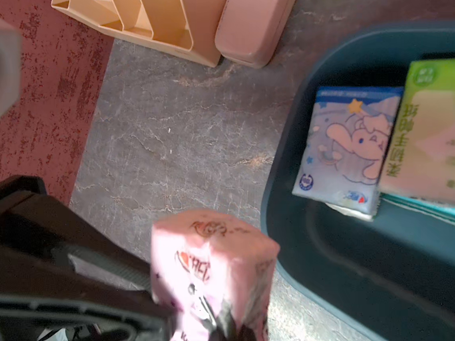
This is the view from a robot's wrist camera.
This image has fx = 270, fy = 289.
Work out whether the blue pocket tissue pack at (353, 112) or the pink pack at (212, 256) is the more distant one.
blue pocket tissue pack
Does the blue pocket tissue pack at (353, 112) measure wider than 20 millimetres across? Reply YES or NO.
YES
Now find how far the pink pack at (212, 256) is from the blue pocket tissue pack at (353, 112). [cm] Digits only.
13.6
